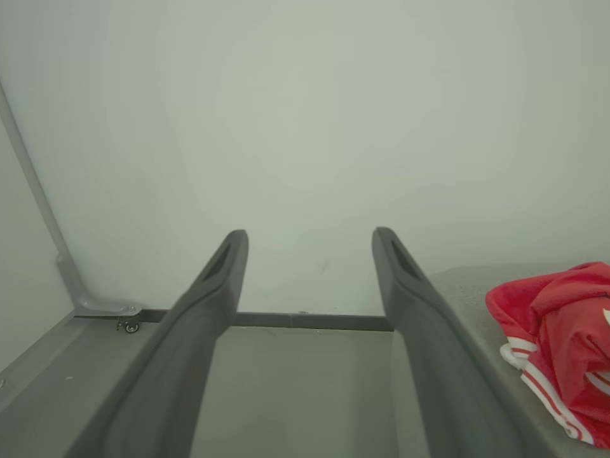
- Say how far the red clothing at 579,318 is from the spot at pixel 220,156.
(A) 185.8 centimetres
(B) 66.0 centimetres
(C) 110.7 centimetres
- (B) 66.0 centimetres
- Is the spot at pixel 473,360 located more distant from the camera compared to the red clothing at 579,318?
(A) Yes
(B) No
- (B) No
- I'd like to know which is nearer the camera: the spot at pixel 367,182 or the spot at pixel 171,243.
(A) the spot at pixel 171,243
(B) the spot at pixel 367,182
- (B) the spot at pixel 367,182
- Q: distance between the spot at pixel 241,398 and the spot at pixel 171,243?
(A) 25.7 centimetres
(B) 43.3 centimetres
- (B) 43.3 centimetres
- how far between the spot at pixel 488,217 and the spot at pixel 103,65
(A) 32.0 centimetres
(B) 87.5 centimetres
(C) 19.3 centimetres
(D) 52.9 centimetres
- (B) 87.5 centimetres
